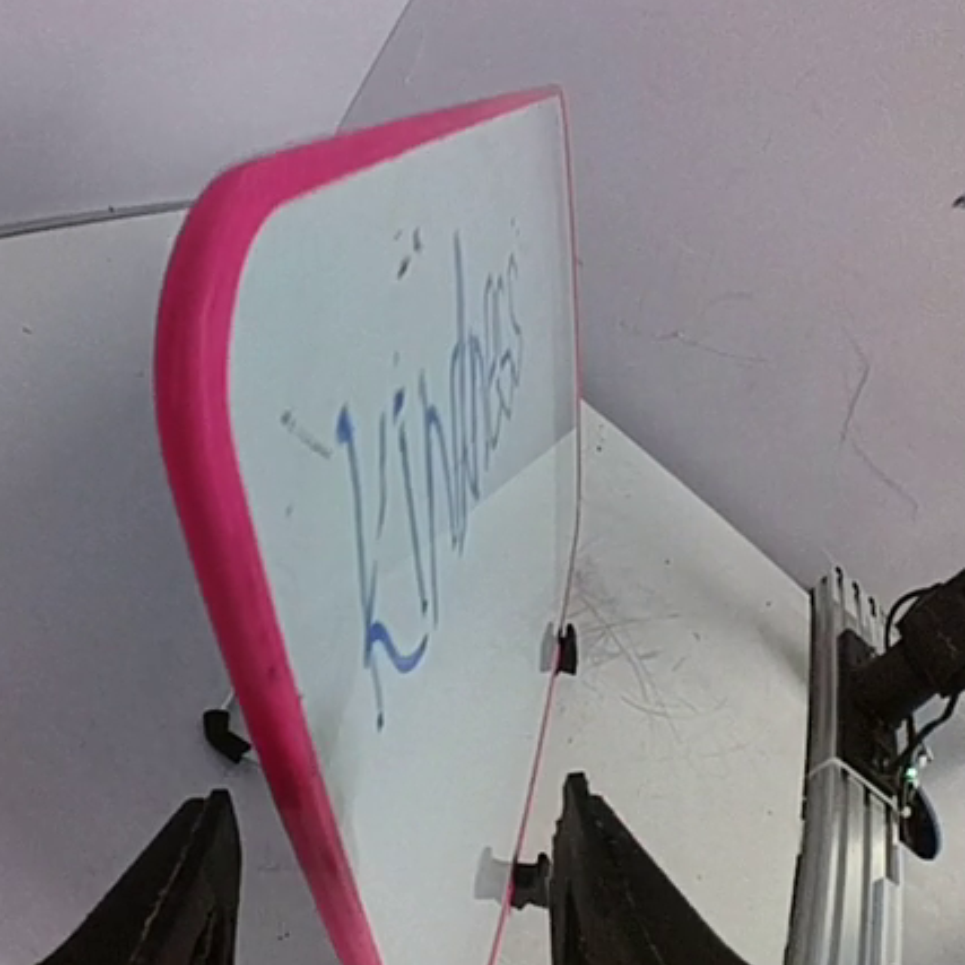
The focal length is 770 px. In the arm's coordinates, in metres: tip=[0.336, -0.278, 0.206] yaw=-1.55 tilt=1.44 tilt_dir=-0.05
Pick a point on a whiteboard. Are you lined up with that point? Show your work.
Whiteboard: at (367, 349)
Where the gripper would land, going straight down: (353, 868)
Offset right in the picture ≈ -0.026 m
Offset up in the picture ≈ 0.048 m
Picture right, in the arm's axes = (cos(yaw), sin(yaw)) = (cos(-1.55), sin(-1.55)) = (0.021, -1.000)
Picture up, in the arm's axes = (-sin(yaw), cos(yaw)) = (1.000, 0.021)
Move = offset right × picture right + offset up × picture up = -0.026 × (0.021, -1.000) + 0.048 × (1.000, 0.021) = (0.047, 0.027) m
New position = tip + move = (0.336, -0.278) + (0.047, 0.027) = (0.383, -0.251) m
Length of the move = √(0.047² + 0.027²) = 0.054 m
Lined up (within 0.02 m)? 0.054 ≥ 0.02, so no
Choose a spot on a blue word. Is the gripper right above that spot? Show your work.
Blue word: at (437, 480)
Where the gripper would land, going straight down: (353, 868)
Offset right in the picture ≈ 0.003 m
Offset up in the picture ≈ 0.072 m
Picture right, in the arm's axes = (cos(yaw), sin(yaw)) = (cos(-1.55), sin(-1.55)) = (0.021, -1.000)
Picture up, in the arm's axes = (-sin(yaw), cos(yaw)) = (1.000, 0.021)
Move = offset right × picture right + offset up × picture up = 0.003 × (0.021, -1.000) + 0.072 × (1.000, 0.021) = (0.072, -0.001) m
New position = tip + move = (0.336, -0.278) + (0.072, -0.001) = (0.408, -0.279) m
Length of the move = √(0.072² + (-0.001)²) = 0.072 m
Lined up (within 0.02 m)? 0.072 ≥ 0.02, so no
